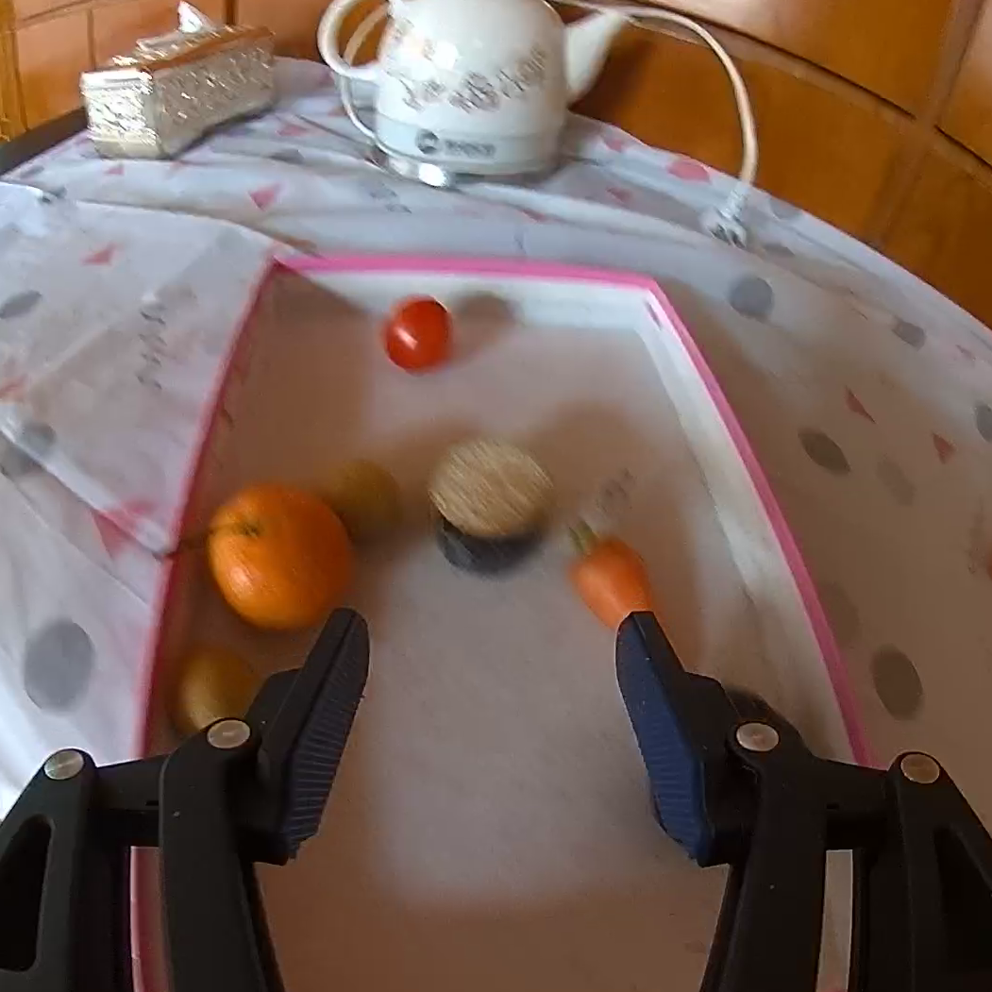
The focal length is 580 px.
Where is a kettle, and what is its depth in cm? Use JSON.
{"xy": [476, 73], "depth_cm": 32.6}
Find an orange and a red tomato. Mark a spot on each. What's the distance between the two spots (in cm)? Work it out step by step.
Orange: pixel (277, 546), depth: about 14.2 cm
Red tomato: pixel (418, 332), depth: about 23.1 cm
Offset across the image: about 8.0 cm
Depth offset = 23.1 - 14.2 = 8.9 cm
Distance = sqrt(offset across the image^2 + depth offset^2) = sqrt(8.0^2 + 8.9^2) = 12.0 cm
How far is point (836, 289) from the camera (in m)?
0.38
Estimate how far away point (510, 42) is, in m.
0.32
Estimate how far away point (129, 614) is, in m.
0.15
